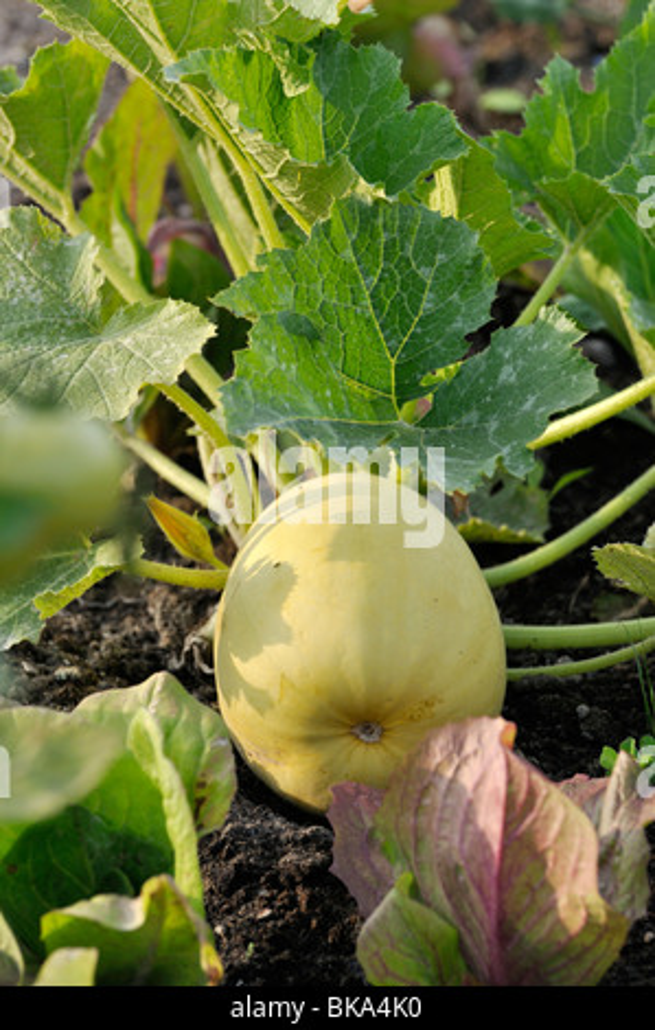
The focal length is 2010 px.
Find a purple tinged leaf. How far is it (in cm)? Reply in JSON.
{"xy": [500, 857], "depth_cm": 100.9}
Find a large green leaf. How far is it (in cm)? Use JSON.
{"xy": [395, 345], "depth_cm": 120.2}
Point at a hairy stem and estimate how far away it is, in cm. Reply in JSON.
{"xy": [215, 200], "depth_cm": 141.0}
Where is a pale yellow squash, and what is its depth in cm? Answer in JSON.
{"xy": [351, 636], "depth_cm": 112.7}
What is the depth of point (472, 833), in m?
1.022
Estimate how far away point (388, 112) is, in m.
1.249
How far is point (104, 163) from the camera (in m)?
1.609
